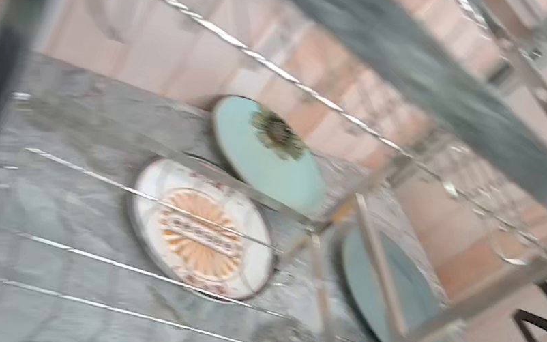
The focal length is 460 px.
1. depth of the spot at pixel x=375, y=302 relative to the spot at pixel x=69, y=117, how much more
16.4 cm
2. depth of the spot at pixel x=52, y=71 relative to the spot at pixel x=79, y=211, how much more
8.7 cm
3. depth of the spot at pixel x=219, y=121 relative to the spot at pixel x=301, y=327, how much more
10.8 cm
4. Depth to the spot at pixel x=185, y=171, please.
53.9 cm
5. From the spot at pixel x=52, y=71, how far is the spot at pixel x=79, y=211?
17.0 cm
